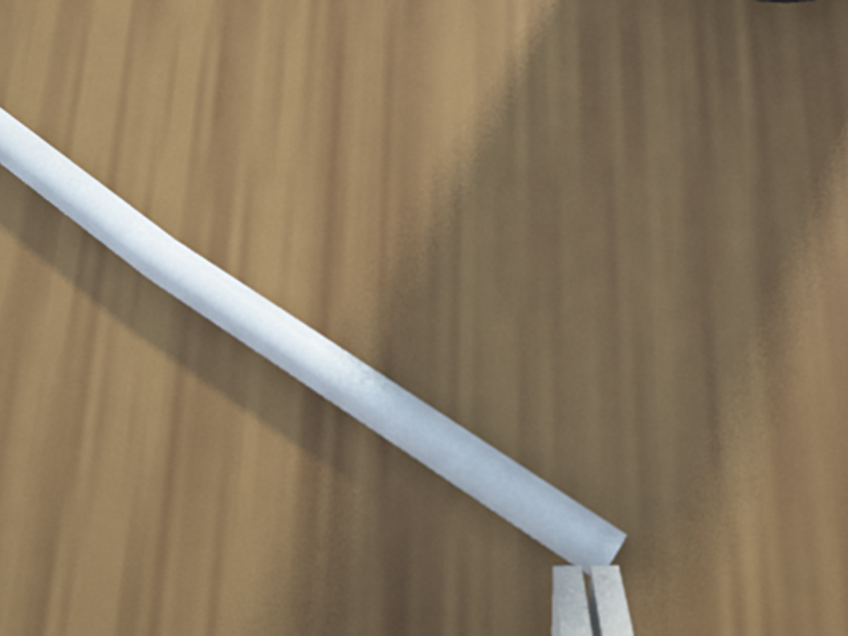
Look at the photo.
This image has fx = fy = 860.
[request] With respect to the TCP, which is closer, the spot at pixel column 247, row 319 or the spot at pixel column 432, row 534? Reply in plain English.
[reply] Weighing the spot at pixel column 247, row 319 against the spot at pixel column 432, row 534, the one closer to the hand is the spot at pixel column 432, row 534.
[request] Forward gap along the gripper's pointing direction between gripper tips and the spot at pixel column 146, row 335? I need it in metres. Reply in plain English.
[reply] The forward distance from the fingertips along the gripper's pointing direction to the spot at pixel column 146, row 335 is 0.034 m.
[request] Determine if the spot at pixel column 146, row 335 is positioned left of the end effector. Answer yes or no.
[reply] yes
